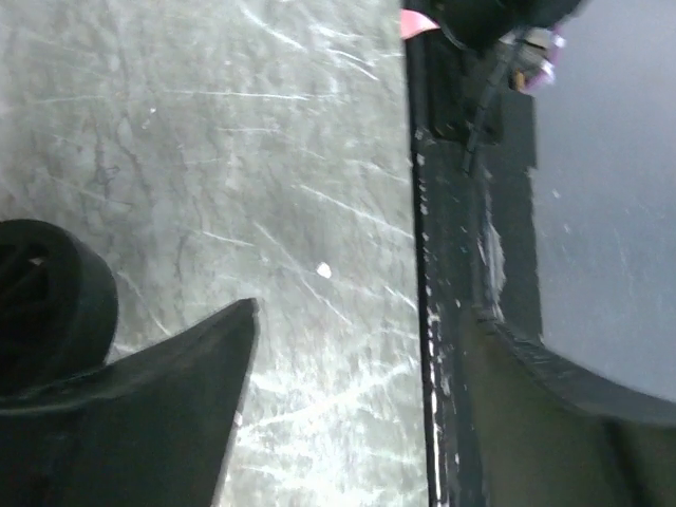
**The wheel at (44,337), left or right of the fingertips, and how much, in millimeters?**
Left by 133 millimetres

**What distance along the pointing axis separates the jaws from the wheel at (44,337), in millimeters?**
12 millimetres

